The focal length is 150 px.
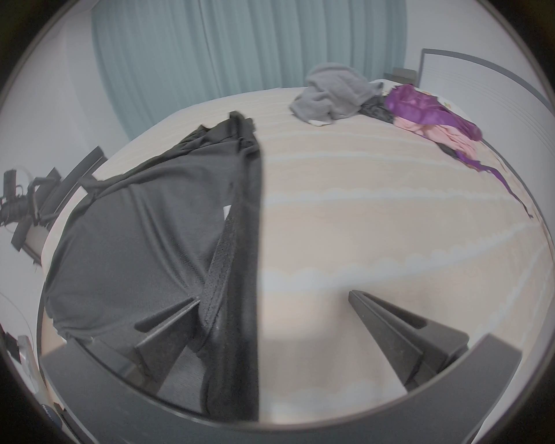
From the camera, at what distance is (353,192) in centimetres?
13.7

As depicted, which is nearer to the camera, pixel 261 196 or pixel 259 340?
pixel 259 340

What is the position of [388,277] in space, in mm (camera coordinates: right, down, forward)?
(78, 38, 86)

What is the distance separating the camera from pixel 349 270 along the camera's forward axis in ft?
0.308

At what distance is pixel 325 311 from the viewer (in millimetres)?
81

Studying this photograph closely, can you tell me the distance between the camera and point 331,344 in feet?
0.226

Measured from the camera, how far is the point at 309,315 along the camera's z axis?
81 millimetres

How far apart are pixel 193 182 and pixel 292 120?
242 mm

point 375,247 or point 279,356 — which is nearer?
point 279,356

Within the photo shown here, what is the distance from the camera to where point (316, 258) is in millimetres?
103

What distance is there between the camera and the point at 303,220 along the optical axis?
12.3 centimetres

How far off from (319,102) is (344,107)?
3.80 inches

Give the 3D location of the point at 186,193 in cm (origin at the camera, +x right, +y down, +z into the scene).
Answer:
(-10.8, -3.5, 16.1)

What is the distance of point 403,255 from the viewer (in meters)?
0.093

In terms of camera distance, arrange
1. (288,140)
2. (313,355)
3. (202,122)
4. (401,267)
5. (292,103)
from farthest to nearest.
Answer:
(202,122)
(292,103)
(288,140)
(401,267)
(313,355)

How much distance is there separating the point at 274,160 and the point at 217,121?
1.031 feet

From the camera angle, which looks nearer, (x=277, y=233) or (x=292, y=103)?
(x=277, y=233)

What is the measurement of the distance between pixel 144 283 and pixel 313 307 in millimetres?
134

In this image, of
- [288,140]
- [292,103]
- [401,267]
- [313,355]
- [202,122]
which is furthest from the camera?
[202,122]

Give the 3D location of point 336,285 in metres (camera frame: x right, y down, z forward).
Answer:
(0.039, 0.041, 0.090)

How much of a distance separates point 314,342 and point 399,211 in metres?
0.132

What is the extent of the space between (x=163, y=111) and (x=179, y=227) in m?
2.065

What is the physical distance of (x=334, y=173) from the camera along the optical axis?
157mm
